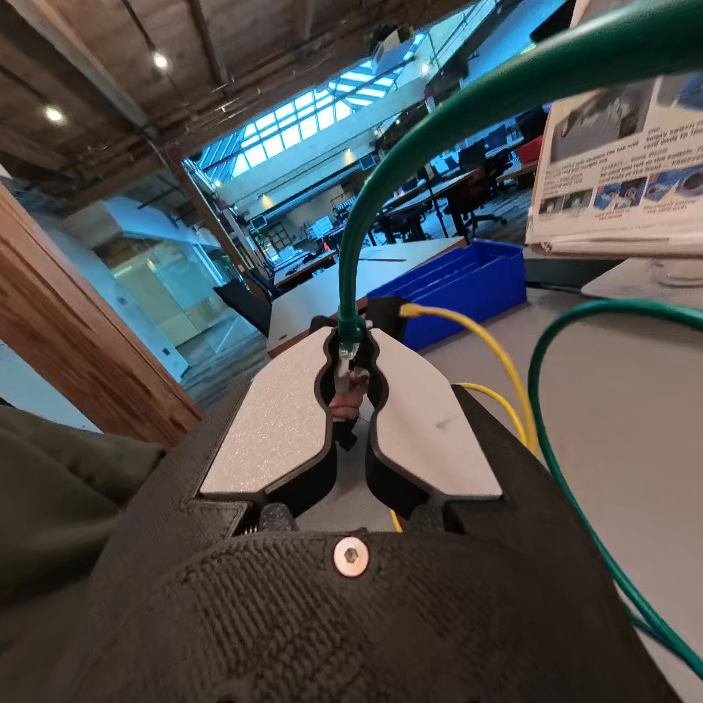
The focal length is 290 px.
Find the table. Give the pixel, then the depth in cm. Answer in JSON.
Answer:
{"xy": [628, 456], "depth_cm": 25.7}

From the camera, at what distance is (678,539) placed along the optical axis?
20.0 centimetres

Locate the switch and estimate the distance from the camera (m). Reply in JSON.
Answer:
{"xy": [384, 313], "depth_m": 0.317}

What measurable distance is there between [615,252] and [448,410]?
0.415 meters

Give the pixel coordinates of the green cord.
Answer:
(348,338)

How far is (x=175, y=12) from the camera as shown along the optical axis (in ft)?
9.912

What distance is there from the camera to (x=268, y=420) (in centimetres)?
8.1

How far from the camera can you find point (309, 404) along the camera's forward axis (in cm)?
8.7

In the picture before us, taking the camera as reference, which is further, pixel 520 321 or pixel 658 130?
pixel 520 321

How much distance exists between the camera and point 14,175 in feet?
12.101

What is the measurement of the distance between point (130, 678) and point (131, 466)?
0.468 meters

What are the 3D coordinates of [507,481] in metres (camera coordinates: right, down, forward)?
(0.035, 0.029, 0.066)

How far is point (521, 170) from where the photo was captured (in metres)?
1.919

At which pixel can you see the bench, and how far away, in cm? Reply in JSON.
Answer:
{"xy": [628, 419], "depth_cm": 28.3}

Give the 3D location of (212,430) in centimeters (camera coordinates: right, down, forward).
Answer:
(-3.7, 2.1, 7.8)

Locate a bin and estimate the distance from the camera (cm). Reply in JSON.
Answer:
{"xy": [467, 281], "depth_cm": 51.9}

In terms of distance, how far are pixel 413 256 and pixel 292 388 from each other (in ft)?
3.619

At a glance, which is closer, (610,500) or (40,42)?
(610,500)

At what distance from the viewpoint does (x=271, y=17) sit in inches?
146.37

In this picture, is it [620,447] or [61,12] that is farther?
[61,12]

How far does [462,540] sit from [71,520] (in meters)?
0.431

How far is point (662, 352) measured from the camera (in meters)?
0.327
